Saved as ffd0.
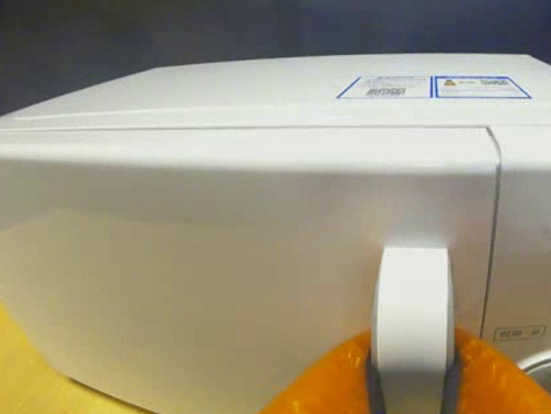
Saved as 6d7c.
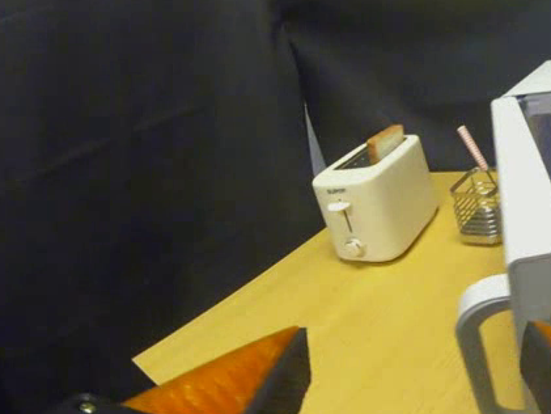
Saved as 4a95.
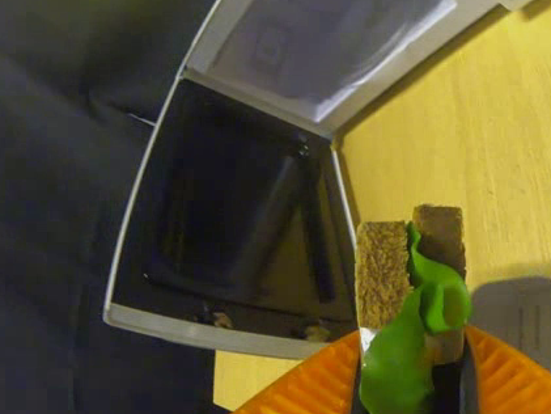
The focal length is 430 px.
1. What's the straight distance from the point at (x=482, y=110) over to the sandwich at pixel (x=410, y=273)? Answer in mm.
280 mm
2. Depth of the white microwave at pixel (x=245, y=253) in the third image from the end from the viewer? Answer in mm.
135 mm
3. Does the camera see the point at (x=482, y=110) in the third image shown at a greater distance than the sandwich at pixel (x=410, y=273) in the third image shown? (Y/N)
Y
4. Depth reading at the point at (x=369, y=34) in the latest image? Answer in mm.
394 mm
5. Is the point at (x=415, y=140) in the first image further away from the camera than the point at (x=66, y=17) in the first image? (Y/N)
N
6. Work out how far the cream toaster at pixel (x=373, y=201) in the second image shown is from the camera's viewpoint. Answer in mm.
592 mm
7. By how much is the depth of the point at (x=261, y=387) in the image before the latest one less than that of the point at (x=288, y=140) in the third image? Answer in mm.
360 mm
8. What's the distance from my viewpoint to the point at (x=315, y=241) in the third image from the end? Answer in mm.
124 mm
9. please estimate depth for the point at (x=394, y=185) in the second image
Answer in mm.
606 mm
